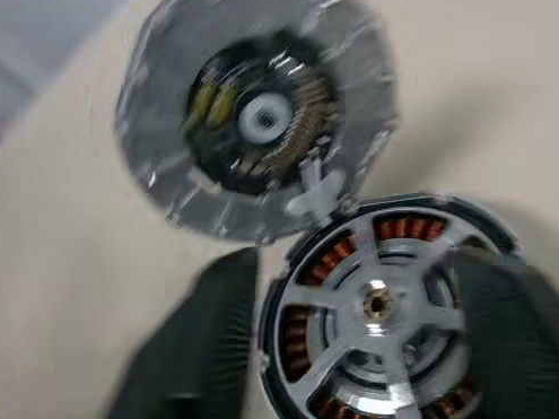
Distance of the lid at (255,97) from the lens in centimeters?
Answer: 13.2 centimetres.
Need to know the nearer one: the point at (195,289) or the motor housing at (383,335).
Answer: The point at (195,289).
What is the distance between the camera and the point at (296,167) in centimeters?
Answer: 13.7 centimetres.
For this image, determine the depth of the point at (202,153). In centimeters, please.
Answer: 13.6 centimetres.
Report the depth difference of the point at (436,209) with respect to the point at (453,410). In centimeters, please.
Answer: 2.5 centimetres.
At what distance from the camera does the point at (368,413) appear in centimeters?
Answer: 12.8 centimetres.
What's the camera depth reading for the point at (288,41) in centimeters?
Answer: 12.5 centimetres.
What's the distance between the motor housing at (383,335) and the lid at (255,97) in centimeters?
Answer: 8.0 centimetres.
